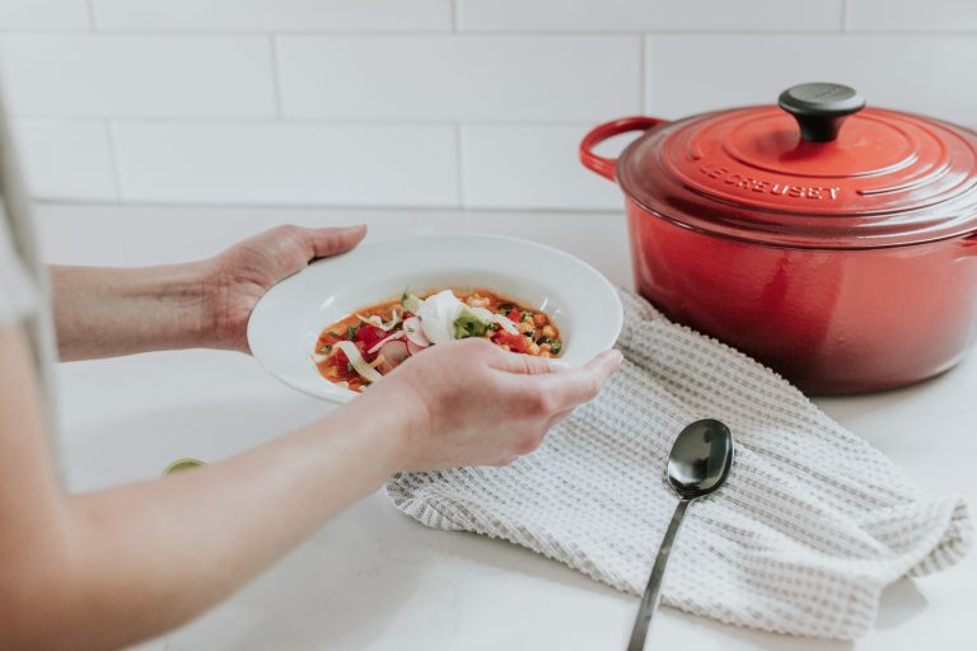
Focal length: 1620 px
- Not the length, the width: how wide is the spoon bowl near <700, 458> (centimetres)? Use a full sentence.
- A gripper closing on the spoon bowl near <700, 458> needs an opening of about 4.0 centimetres.
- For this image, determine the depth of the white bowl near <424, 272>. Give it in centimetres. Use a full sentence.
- Relative to the camera, the white bowl near <424, 272> sits at a depth of 121.0 centimetres.
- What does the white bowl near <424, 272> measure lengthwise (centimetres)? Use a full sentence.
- The maximum extent of the white bowl near <424, 272> is roughly 25.8 centimetres.
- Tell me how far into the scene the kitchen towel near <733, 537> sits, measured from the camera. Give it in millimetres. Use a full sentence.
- The kitchen towel near <733, 537> appears at a camera distance of 992 millimetres.
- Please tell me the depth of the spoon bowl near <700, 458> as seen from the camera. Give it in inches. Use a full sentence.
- The estimated depth of the spoon bowl near <700, 458> from the camera is 41.0 inches.
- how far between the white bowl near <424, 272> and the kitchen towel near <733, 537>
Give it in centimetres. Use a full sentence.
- Between the white bowl near <424, 272> and the kitchen towel near <733, 537>, the distance is 33.9 centimetres.
